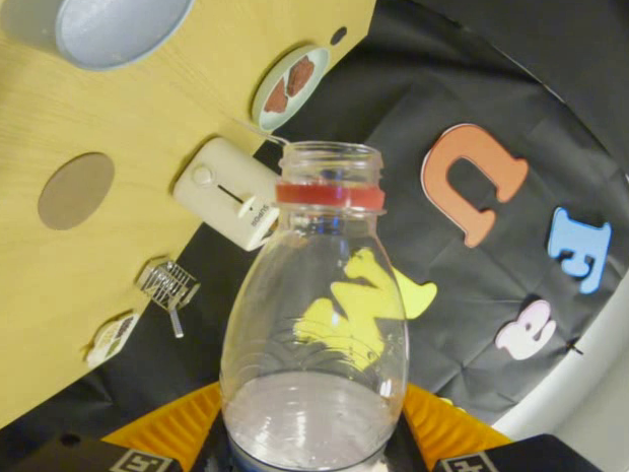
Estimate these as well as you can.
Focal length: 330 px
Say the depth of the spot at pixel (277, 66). Around 0.473 m.
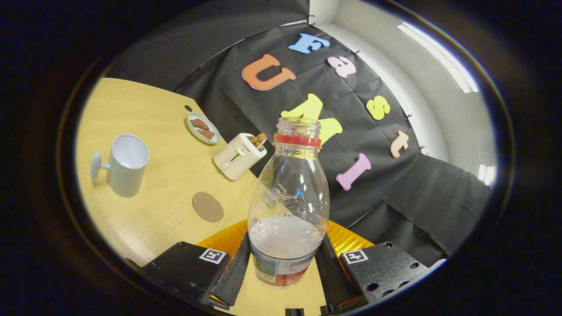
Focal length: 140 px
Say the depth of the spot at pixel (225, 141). Around 0.766 m.
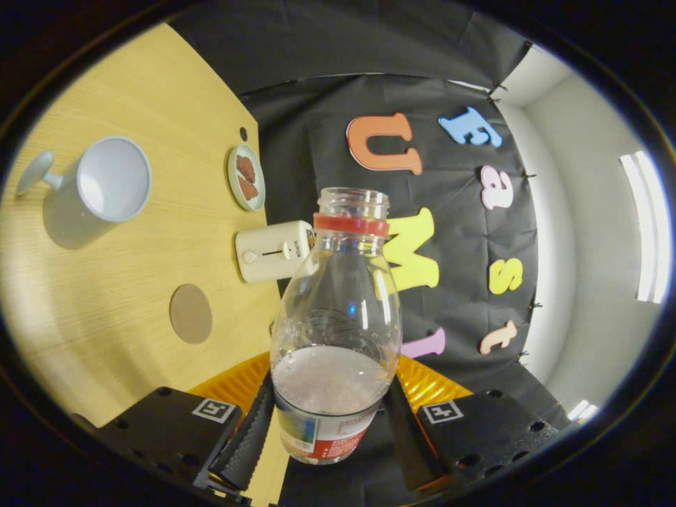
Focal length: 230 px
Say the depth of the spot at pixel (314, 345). Around 0.089 m.
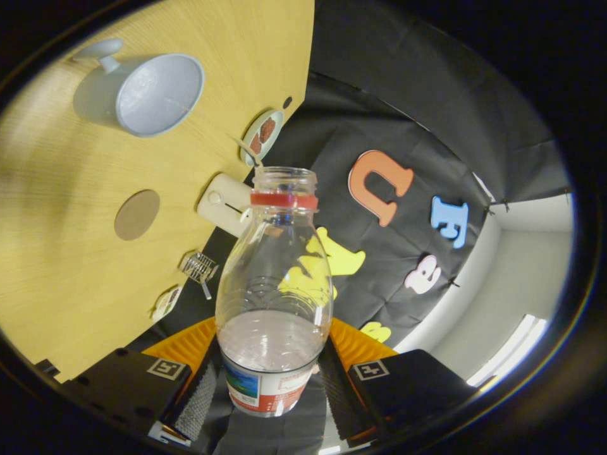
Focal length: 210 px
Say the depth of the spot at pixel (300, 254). Around 0.092 m.
